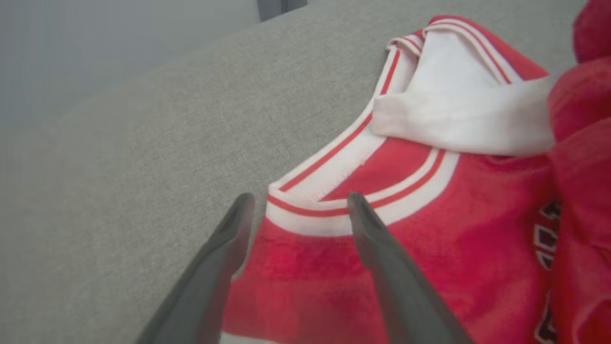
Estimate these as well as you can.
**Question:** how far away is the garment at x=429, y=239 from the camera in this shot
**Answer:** Approximately 108 mm

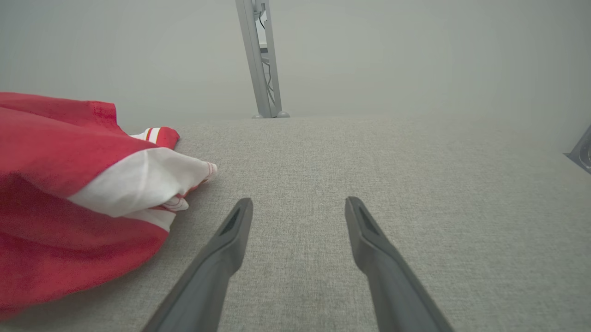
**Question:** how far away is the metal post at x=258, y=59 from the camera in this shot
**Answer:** Approximately 577 mm

